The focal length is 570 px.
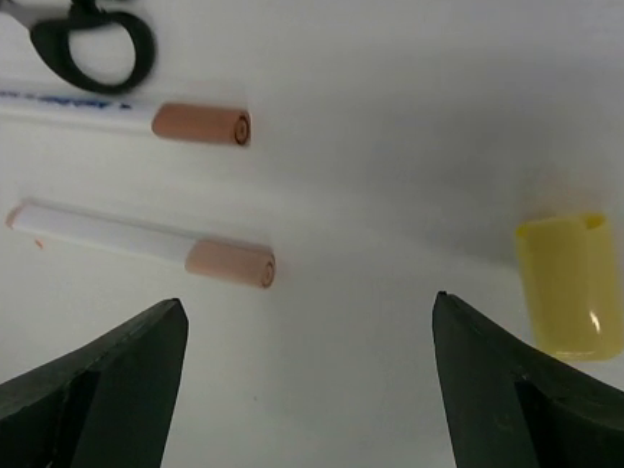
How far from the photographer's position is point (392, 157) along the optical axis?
0.169 m

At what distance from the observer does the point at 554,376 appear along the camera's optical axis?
0.291ft

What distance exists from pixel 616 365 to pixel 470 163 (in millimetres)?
75

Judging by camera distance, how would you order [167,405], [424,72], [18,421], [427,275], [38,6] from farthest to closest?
[38,6]
[427,275]
[424,72]
[167,405]
[18,421]

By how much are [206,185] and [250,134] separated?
2.8cm

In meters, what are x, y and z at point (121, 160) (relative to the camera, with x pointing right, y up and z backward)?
(-0.071, 0.027, -0.214)

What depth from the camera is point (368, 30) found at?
0.157 m

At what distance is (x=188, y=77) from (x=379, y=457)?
0.516ft

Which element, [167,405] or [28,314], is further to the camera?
[28,314]

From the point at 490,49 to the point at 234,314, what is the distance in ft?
0.438

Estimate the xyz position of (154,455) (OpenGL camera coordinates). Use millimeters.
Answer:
(-34, -48, -122)

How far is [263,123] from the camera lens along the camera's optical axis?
0.182 meters

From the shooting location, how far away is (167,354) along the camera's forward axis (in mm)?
132

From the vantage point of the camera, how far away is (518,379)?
0.288 feet

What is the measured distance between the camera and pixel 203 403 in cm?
25.1

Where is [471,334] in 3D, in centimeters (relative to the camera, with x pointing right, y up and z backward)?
(3.1, -2.0, -11.1)

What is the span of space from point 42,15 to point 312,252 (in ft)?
0.414

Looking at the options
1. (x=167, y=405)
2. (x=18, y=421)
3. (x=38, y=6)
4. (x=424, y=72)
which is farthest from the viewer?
(x=38, y=6)

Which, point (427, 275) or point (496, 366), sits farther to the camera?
point (427, 275)

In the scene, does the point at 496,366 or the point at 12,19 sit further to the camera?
the point at 12,19

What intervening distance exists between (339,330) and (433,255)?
4.8 cm

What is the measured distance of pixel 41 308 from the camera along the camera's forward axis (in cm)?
27.3

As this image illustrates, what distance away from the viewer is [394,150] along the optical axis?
168 millimetres
